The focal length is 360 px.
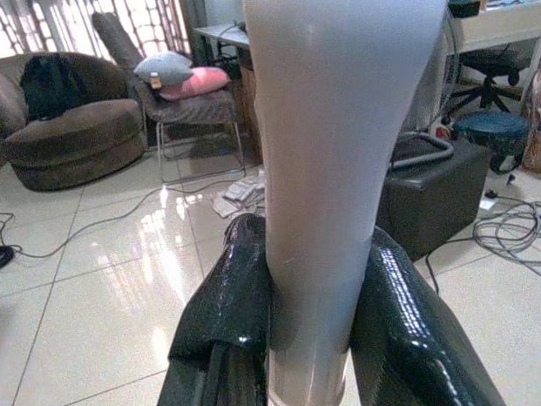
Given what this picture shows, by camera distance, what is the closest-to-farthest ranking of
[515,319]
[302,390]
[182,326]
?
[182,326] < [302,390] < [515,319]

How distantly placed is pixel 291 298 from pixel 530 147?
172.7 centimetres

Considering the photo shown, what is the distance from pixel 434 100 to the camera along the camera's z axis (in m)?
1.031

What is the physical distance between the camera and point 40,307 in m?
1.169

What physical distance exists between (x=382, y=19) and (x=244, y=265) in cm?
5.1

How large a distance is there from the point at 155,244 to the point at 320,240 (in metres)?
1.402

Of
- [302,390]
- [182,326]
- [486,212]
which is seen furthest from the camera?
[486,212]

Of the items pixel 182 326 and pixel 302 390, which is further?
pixel 302 390

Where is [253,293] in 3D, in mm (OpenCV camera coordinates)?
(-3, 15, 61)

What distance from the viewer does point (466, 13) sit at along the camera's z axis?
1142 millimetres

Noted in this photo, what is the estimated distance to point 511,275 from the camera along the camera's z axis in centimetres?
102.6

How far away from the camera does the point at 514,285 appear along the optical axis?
0.996 metres

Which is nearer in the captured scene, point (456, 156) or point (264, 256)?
point (264, 256)

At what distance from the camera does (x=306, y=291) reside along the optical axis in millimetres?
67

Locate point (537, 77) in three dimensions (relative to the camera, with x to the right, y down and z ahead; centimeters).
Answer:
(104.5, -48.9, 135.9)

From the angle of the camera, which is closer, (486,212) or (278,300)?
(278,300)

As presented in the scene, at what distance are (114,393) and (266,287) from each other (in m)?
1.016

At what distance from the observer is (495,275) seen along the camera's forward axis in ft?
3.394

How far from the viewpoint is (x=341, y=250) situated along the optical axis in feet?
0.205

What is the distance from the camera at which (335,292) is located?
68 mm

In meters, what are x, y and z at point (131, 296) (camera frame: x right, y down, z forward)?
(-0.448, 0.304, 1.153)

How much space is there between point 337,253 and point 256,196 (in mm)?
1415

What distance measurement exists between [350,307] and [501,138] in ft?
4.720
